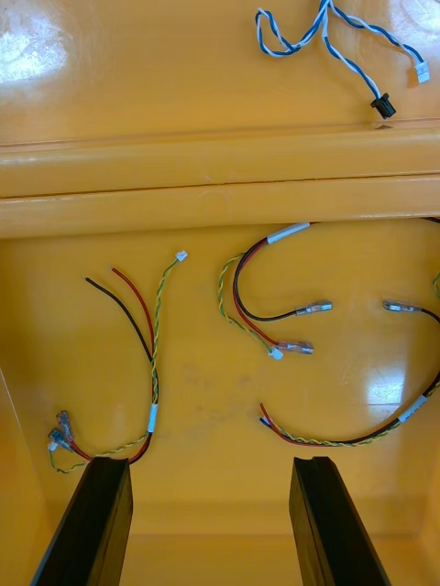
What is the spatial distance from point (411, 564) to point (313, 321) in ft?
0.72

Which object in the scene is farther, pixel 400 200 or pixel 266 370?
pixel 266 370

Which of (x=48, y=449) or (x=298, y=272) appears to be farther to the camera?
(x=48, y=449)

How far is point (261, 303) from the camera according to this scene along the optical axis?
0.21 m

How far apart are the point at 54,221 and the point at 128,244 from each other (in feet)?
0.23

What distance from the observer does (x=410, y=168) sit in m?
0.13

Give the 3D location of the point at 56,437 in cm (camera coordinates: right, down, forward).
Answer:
(-11.2, 10.4, 25.8)

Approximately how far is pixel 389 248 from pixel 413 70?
8.7cm

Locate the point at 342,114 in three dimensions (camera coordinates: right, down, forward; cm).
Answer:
(6.4, -8.8, 17.7)

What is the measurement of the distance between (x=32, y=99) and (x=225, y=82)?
0.313ft

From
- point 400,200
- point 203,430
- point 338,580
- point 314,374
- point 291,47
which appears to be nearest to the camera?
point 338,580

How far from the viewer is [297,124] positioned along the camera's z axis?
0.18 meters

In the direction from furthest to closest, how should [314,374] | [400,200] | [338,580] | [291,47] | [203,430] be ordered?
[203,430], [314,374], [291,47], [400,200], [338,580]

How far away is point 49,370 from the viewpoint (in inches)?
9.39

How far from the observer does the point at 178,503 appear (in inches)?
11.11

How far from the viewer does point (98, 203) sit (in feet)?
0.44

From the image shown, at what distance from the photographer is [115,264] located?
0.21 meters

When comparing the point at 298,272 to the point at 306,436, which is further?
the point at 306,436

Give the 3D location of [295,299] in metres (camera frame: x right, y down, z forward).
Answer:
(0.049, 0.004, 0.213)

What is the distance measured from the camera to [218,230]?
0.20m

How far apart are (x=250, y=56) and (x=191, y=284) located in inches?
4.68

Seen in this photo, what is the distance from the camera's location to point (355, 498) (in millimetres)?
276

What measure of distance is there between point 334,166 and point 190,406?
0.589 feet
